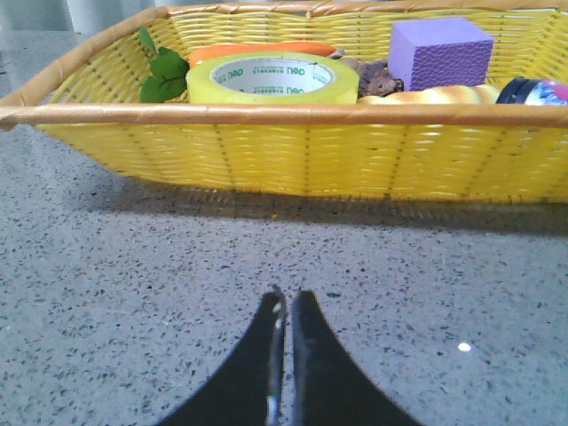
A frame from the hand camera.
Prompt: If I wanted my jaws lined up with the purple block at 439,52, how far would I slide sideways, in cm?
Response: 11.5 right

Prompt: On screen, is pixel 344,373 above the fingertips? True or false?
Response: false

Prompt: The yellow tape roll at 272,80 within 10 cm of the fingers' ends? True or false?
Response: false

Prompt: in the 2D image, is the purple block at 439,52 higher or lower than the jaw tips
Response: higher

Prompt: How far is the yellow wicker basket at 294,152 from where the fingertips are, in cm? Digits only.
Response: 11.8

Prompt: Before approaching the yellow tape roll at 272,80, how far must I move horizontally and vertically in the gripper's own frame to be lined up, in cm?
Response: 0.9 left / 4.4 up

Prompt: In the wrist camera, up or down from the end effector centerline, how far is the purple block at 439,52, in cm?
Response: 6.2 up

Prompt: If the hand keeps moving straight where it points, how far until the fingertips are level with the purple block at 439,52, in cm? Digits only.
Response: 24.0

